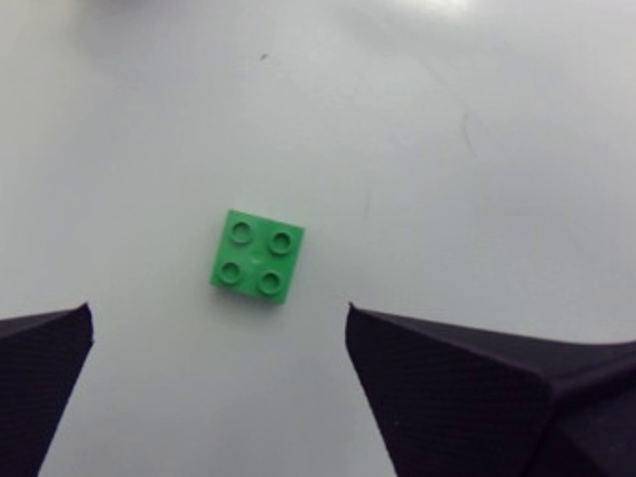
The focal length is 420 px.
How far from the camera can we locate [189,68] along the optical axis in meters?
0.184

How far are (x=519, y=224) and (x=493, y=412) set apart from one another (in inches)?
6.08

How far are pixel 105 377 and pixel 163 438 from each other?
0.137ft

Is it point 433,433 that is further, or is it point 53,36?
point 53,36

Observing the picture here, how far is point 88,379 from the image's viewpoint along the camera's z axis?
0.580ft

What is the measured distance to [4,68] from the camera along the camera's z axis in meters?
0.175

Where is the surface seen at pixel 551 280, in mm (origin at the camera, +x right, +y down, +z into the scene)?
(124, 23, 198)

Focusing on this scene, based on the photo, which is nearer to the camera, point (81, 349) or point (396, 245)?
point (81, 349)

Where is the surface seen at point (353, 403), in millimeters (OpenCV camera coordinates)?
(19, 77, 188)

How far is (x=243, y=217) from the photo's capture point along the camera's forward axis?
0.540ft

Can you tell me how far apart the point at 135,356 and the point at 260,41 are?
0.163 metres

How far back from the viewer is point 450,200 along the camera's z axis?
0.634ft

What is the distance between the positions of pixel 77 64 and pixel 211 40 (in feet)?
0.239

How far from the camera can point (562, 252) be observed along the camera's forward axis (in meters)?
0.199

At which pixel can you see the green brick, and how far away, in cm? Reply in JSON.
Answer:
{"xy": [260, 256], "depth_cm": 16.5}

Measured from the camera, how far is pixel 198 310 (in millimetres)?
182

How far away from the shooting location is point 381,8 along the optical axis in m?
0.193
